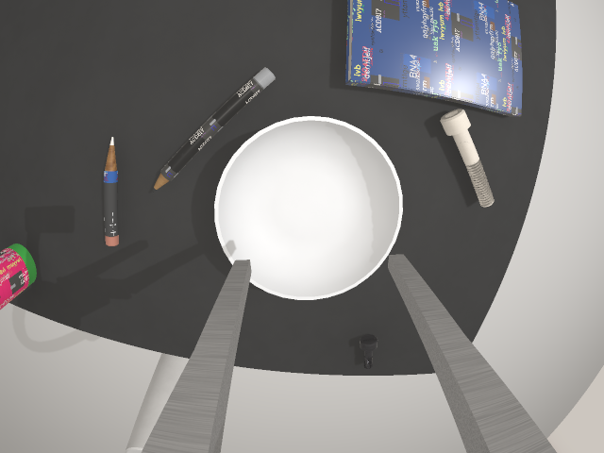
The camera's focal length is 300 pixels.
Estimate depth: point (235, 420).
approximately 144.6 centimetres
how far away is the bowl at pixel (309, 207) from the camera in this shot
approximately 24.6 centimetres
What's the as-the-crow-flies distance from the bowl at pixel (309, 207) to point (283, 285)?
approximately 6.8 centimetres
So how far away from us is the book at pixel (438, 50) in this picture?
approximately 20.2 centimetres
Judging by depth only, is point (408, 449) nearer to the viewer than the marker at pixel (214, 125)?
nope
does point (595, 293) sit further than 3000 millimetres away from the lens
nope
